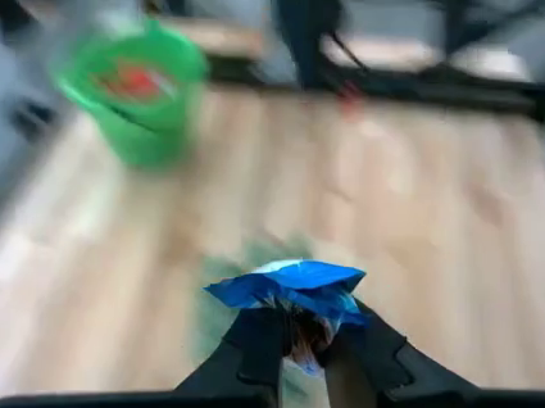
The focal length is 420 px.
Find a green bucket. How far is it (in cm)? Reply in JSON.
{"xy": [146, 128], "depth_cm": 47.9}
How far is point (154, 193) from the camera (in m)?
0.558
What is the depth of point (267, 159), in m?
0.592
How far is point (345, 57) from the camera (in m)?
0.709
